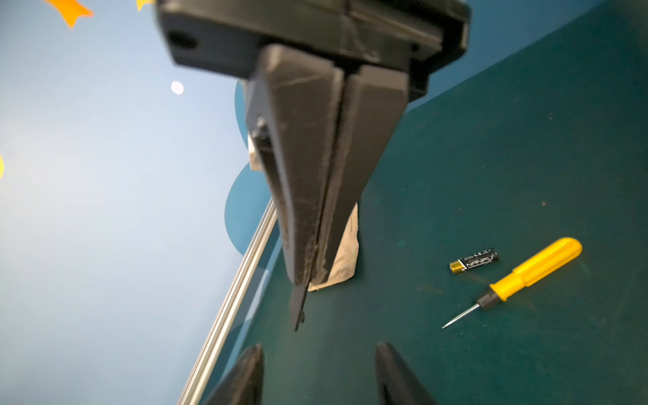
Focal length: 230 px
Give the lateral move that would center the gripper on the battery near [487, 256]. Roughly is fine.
Right: 0.19 meters.
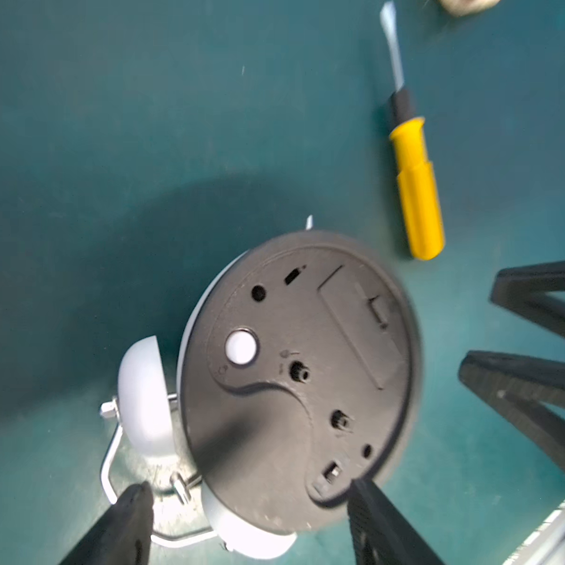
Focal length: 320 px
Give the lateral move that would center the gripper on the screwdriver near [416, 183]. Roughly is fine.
Right: 0.10 meters.
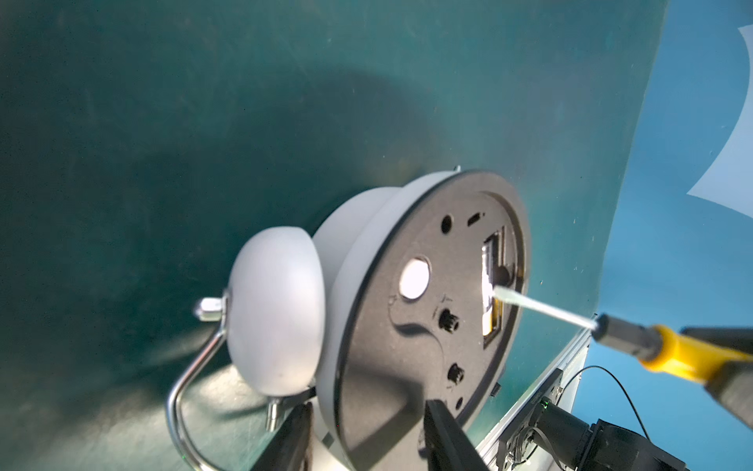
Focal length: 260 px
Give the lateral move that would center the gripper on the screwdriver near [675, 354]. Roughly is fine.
Right: 0.12 meters.
